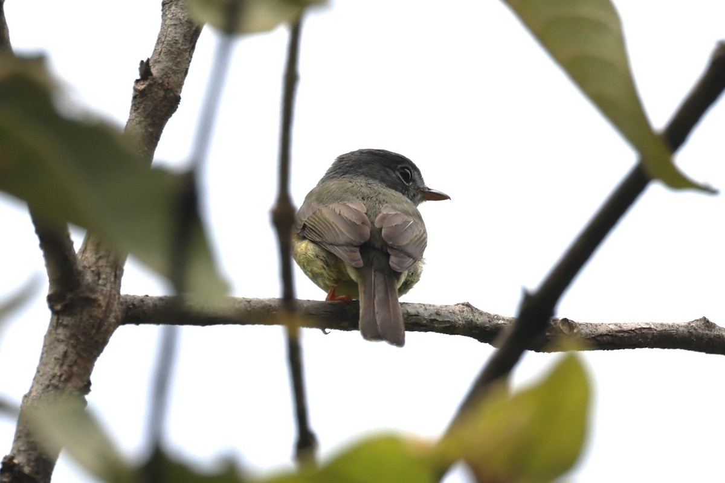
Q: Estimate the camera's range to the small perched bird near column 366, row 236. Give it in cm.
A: 63.5 cm
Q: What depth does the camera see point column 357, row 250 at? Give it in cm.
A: 62.2 cm
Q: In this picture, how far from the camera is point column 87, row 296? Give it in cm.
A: 45.8 cm
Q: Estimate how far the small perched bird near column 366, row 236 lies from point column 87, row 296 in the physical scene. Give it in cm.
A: 20.3 cm
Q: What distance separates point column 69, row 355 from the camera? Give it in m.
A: 0.449 m
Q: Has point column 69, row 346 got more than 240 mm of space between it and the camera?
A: Yep
